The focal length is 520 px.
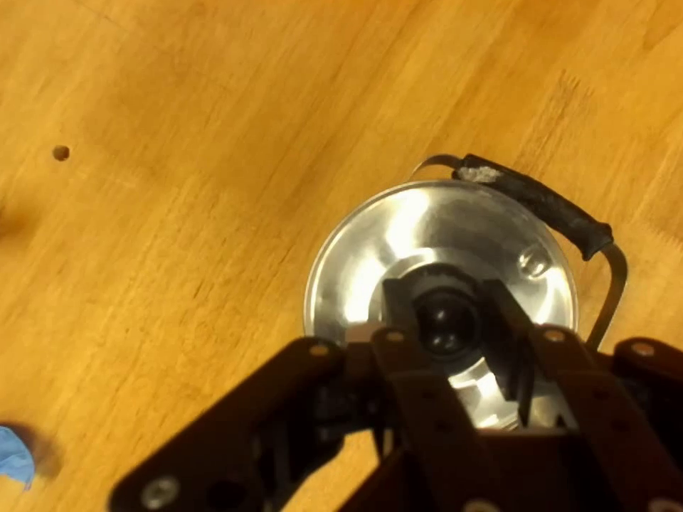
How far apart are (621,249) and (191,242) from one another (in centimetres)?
24.6

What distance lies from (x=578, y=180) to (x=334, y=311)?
0.601 feet

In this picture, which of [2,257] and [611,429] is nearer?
[611,429]

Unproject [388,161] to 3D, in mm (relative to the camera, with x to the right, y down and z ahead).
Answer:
(27, -54, 298)

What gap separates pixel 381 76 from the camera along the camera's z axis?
297mm

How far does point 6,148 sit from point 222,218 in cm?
13.0

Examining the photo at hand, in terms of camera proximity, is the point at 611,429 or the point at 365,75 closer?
the point at 611,429

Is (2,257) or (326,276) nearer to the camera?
(326,276)

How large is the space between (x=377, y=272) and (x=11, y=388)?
248 millimetres

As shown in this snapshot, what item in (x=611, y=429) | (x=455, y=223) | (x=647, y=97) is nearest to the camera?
(x=611, y=429)

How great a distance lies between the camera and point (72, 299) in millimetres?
306

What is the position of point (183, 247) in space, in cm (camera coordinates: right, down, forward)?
(-9.1, -0.5, 30.3)

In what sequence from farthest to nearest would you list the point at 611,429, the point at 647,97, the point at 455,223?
the point at 647,97, the point at 455,223, the point at 611,429

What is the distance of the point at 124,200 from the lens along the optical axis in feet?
0.996

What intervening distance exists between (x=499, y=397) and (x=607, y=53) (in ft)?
0.723

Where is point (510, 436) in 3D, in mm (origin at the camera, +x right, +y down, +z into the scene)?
(31, 33, 95)

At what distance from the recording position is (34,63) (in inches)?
11.98

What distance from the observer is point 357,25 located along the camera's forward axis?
0.974ft

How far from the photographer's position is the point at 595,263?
0.295m

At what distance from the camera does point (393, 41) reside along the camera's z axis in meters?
0.296

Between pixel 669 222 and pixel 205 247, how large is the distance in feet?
0.870

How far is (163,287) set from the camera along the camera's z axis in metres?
0.304

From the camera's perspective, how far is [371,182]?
0.298 metres
